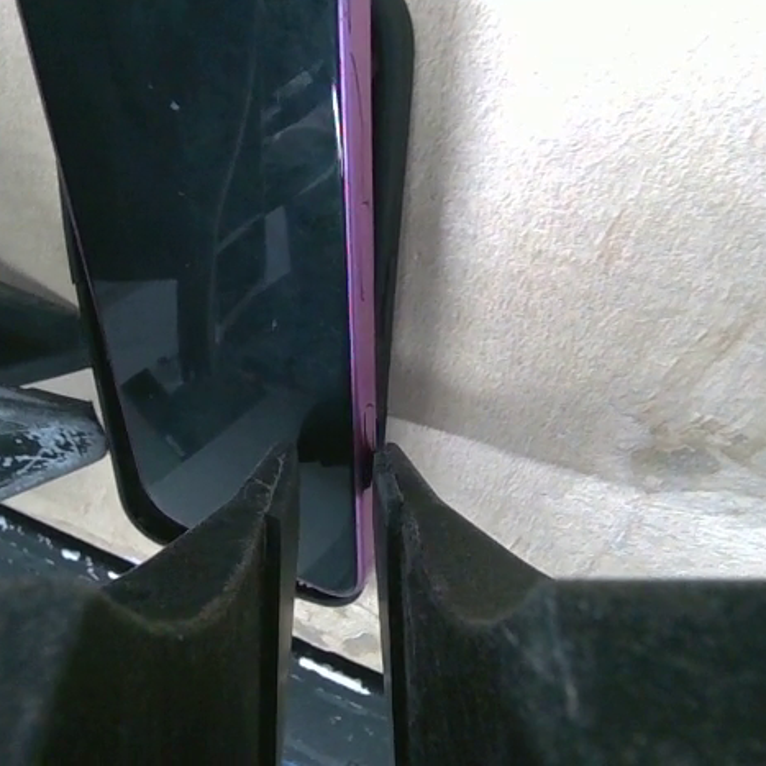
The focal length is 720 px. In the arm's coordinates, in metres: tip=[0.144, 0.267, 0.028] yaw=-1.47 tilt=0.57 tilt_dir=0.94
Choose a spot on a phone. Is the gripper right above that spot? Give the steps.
Phone: pixel (205, 72)
Where the gripper would land: (336, 455)
Gap right in the picture ≈ -0.022 m
Gap up in the picture ≈ 0.075 m
Picture right, in the arm's axes = (cos(yaw), sin(yaw)) = (cos(-1.47), sin(-1.47)) = (0.101, -0.995)
Picture up, in the arm's axes = (-sin(yaw), cos(yaw)) = (0.995, 0.101)
Move = gap right × picture right + gap up × picture up = -0.022 × (0.101, -0.995) + 0.075 × (0.995, 0.101) = (0.072, 0.029) m
Target = tip + move = (0.144, 0.267) + (0.072, 0.029) = (0.216, 0.296) m
Length of the move = √(0.072² + 0.029²) = 0.078 m
Lined up (within 0.02 m)? 0.078 ≥ 0.02, so no
